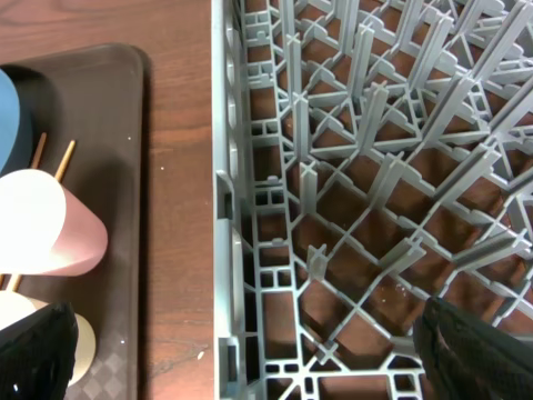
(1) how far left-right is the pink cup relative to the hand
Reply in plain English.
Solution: The lateral shift required before the jaws line up with the pink cup is 14.2 cm to the left.
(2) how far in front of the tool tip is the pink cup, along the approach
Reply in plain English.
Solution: The approach-axis offset between the TCP and the pink cup is 14.2 cm.
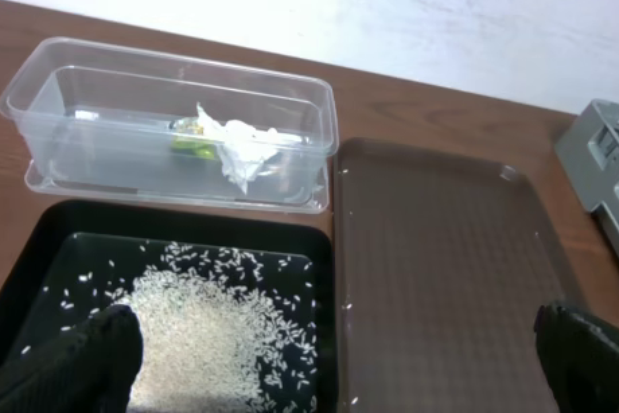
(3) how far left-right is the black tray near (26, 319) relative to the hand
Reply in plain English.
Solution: The lateral shift required before the jaws line up with the black tray near (26, 319) is 26.1 cm to the left.
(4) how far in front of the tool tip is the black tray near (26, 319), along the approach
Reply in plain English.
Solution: The approach-axis offset between the TCP and the black tray near (26, 319) is 20.1 cm.
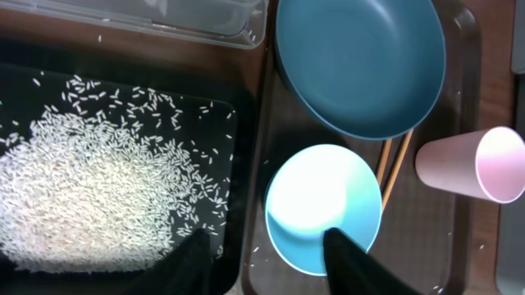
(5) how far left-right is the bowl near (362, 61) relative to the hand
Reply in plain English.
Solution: The lateral shift required before the jaws line up with the bowl near (362, 61) is 11.8 cm to the right.
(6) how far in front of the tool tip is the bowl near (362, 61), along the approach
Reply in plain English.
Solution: The approach-axis offset between the TCP and the bowl near (362, 61) is 26.4 cm.
